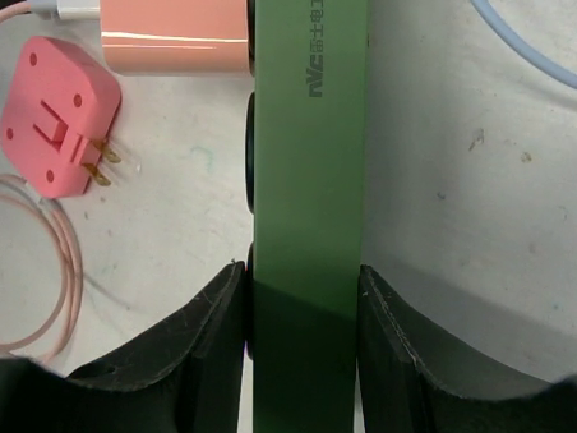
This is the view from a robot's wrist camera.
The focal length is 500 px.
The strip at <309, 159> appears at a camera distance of 5.0 inches.
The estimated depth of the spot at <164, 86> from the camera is 8.3 inches.
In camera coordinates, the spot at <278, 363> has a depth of 5.3 inches.
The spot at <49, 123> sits 9.0 inches from the camera.
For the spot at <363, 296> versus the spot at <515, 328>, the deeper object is the spot at <515, 328>.
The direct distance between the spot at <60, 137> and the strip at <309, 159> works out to 6.0 inches.
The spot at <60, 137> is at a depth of 9.1 inches.
